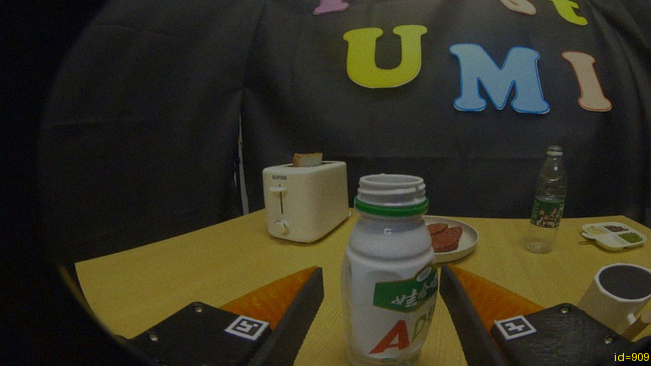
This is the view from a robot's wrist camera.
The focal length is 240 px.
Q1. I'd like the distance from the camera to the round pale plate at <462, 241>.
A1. Roughly 37.8 centimetres.

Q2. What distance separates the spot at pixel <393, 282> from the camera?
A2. Roughly 10.8 centimetres.

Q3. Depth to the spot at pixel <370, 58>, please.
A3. Looks like 77.4 centimetres.

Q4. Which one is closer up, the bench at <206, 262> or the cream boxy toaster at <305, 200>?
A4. The bench is nearer.

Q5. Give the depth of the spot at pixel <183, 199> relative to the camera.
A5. Around 86.0 centimetres.

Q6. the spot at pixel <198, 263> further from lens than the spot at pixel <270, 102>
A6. no

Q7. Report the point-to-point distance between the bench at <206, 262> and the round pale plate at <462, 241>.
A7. Best guess: 47.9 centimetres.

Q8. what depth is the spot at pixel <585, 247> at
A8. That's 23.3 centimetres.

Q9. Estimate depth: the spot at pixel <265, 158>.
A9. 99.5 centimetres.

